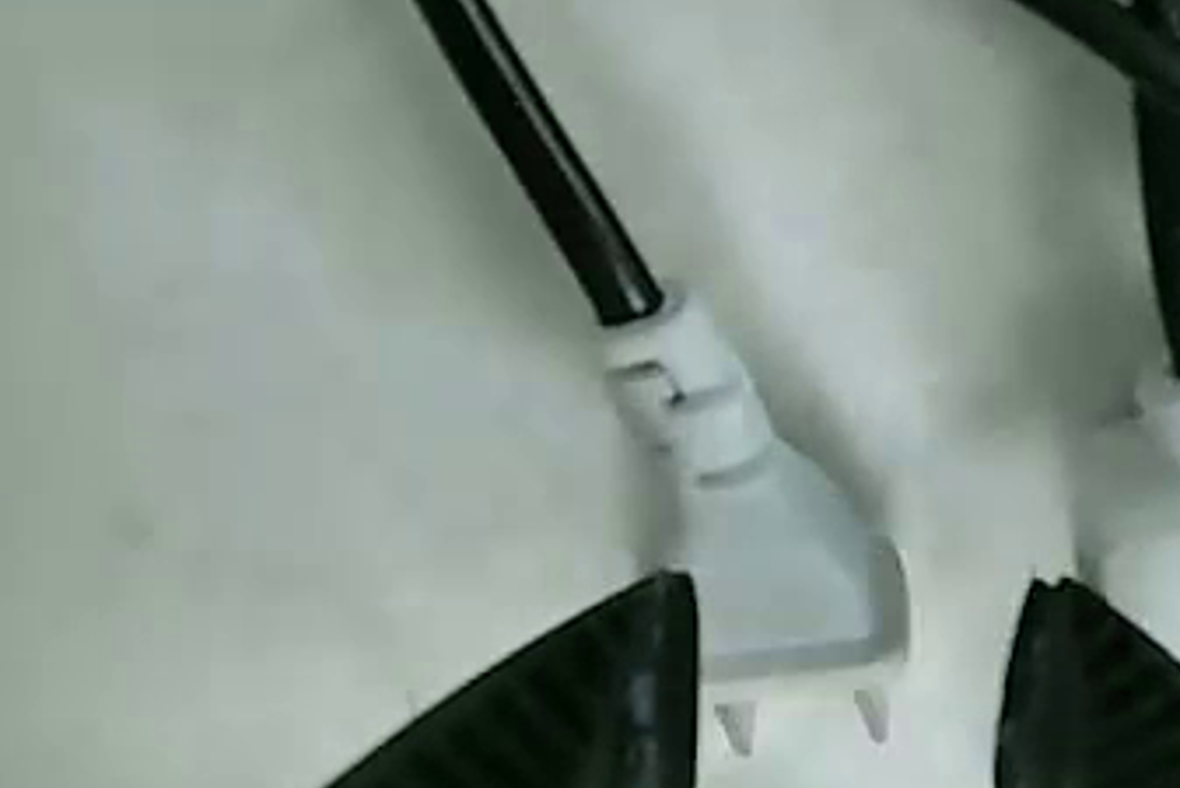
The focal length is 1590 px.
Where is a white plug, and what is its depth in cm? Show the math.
Pixel: (807, 597)
Edges: (706, 310), (821, 689)
Size in the image = sqrt((821 - 706)**2 + (689 - 310)**2) = 396 px
True size ~ 3.4 cm
Distance = focal length * true size / size in the image = 1590 * 3.4 / 396 = 13.7 cm
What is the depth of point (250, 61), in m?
0.121
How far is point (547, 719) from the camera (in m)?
0.111
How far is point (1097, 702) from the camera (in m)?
0.110
